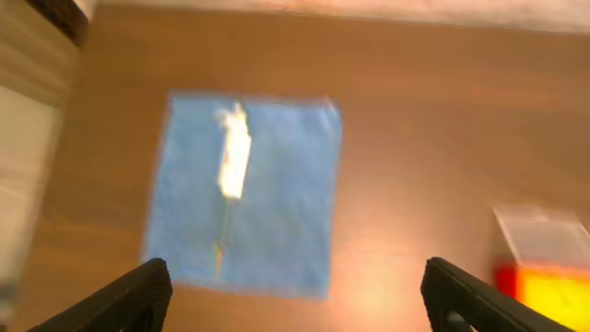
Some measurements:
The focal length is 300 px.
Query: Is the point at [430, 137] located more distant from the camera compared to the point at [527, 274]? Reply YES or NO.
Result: YES
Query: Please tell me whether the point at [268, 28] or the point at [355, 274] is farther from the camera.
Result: the point at [268, 28]
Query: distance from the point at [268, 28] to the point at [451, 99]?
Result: 0.346 metres
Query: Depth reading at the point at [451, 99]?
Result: 0.506 metres
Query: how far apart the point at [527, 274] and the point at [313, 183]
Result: 0.318 metres
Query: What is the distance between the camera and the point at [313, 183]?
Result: 0.484 metres
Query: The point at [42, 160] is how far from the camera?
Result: 0.527 metres
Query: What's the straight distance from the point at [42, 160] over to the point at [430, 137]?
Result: 0.676 metres
